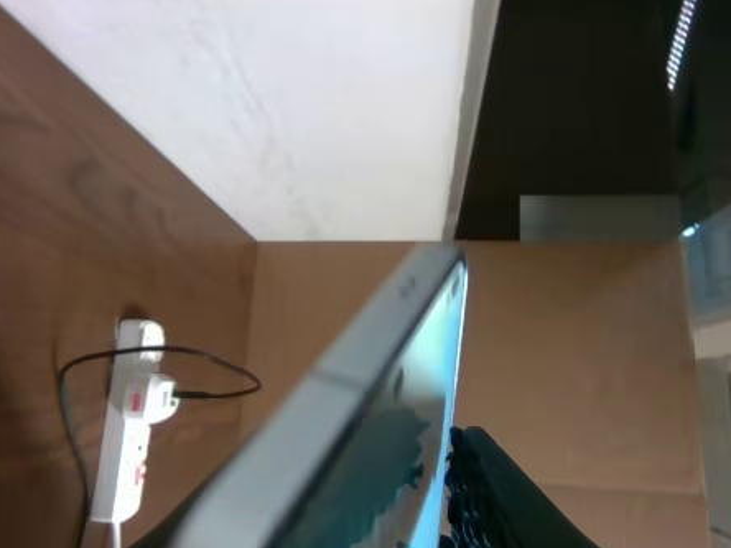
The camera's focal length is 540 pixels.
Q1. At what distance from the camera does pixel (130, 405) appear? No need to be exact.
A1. Roughly 54 cm.

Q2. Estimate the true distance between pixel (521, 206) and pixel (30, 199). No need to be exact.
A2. Roughly 69 cm.

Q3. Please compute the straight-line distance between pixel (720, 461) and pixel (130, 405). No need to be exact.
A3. Roughly 333 cm.

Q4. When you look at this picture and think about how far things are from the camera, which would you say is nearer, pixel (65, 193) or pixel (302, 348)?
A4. Pixel (65, 193).

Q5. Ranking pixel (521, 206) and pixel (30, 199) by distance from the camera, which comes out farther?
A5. Pixel (521, 206).

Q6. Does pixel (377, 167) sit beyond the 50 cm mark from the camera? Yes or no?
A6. Yes.

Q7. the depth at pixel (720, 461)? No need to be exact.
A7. Roughly 290 cm.

